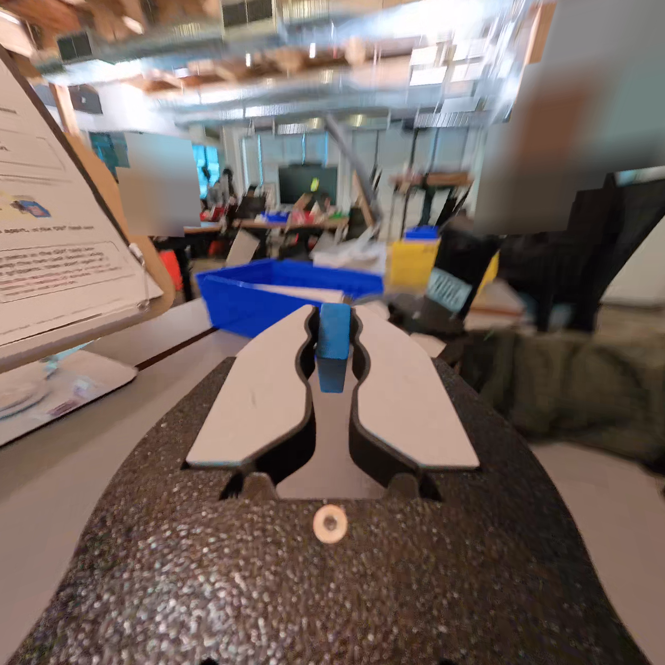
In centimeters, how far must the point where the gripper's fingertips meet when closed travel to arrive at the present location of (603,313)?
414.5

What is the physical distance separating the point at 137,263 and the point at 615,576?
1.735 ft

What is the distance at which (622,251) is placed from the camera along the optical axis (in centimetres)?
84.3

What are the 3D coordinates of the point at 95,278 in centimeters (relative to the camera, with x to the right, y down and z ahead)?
(-26.0, -5.9, 30.6)

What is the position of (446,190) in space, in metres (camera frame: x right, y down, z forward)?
(1.169, -1.453, 2.859)

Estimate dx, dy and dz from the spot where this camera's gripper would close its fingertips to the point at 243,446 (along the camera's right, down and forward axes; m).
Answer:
(-0.021, 0.037, -0.077)

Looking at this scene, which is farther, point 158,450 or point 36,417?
point 36,417

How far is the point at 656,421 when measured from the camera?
0.264 metres

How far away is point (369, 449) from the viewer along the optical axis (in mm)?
69

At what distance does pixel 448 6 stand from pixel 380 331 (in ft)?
13.110

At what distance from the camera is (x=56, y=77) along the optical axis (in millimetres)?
4162

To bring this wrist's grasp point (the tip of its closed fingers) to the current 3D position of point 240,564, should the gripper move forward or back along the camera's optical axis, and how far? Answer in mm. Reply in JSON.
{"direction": "back", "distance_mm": 99}

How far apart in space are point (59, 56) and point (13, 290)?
6.318 metres

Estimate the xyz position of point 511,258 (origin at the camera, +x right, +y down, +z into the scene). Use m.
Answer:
(0.596, -0.247, 0.927)

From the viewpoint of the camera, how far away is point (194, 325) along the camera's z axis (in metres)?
0.549

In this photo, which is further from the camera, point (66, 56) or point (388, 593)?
point (66, 56)

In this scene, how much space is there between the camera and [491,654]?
36 mm

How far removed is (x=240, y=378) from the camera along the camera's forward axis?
0.085m

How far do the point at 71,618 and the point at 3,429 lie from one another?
1.257ft

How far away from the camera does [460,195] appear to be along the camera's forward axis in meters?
2.911

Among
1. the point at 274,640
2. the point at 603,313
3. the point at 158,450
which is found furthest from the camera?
the point at 603,313

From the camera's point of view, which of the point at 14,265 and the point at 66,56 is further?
the point at 66,56

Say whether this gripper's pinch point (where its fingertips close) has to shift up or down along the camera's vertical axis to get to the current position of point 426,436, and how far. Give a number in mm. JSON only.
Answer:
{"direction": "down", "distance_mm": 36}

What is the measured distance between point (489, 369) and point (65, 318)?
43.7 centimetres

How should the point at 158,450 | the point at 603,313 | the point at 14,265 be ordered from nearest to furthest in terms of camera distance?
1. the point at 158,450
2. the point at 14,265
3. the point at 603,313

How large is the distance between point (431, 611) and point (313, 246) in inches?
189.13

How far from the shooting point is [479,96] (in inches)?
181.31
